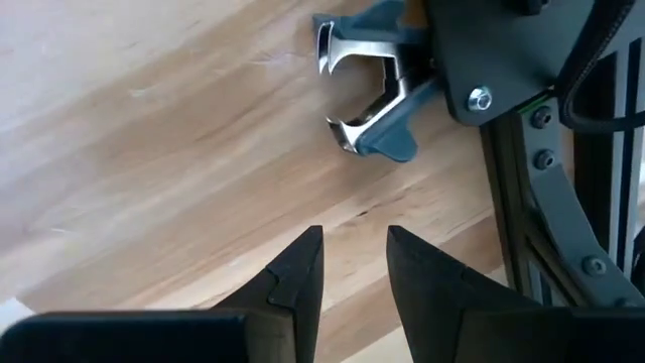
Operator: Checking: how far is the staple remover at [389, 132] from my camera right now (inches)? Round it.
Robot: The camera is separated from the staple remover at [389, 132] by 4in.
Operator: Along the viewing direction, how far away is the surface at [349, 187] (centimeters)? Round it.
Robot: Relative to the camera, the surface at [349, 187] sits at a depth of 15cm.
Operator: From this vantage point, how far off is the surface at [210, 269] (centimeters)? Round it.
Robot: Seen from the camera, the surface at [210, 269] lies at a depth of 15cm.
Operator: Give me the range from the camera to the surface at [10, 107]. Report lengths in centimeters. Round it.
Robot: From the lens, the surface at [10, 107] is about 10cm away.
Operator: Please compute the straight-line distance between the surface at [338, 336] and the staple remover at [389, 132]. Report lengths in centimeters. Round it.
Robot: distance from the surface at [338, 336] to the staple remover at [389, 132] is roughly 13cm
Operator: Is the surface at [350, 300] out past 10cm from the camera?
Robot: Yes
